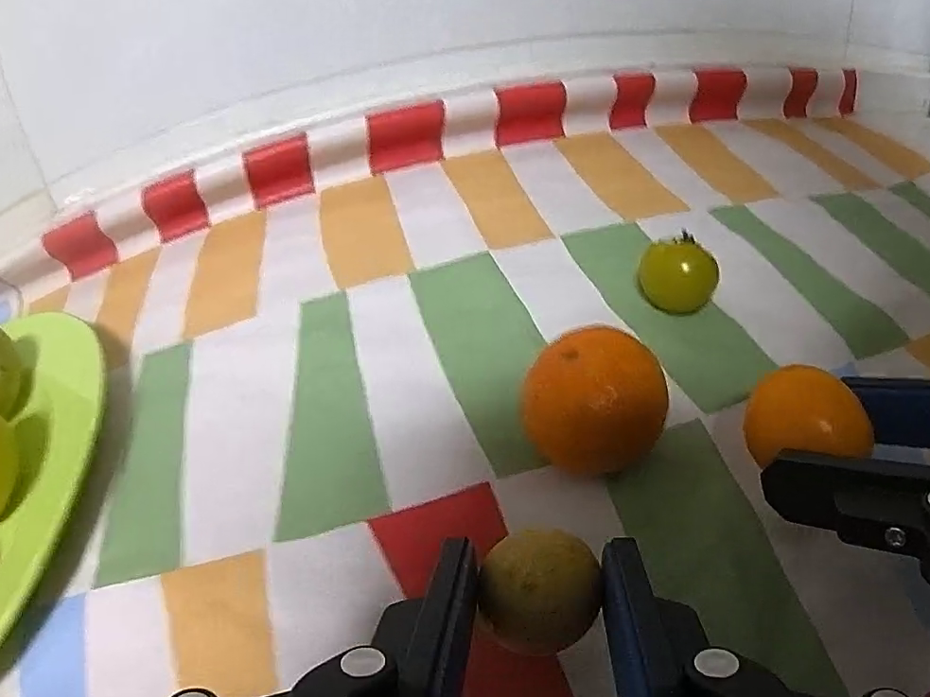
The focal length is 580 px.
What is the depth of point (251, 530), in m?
0.16
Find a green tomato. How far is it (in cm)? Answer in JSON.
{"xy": [678, 274], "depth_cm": 20.2}
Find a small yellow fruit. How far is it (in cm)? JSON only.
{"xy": [542, 577], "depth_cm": 11.2}
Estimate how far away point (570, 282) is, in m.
0.23
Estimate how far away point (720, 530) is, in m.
0.15
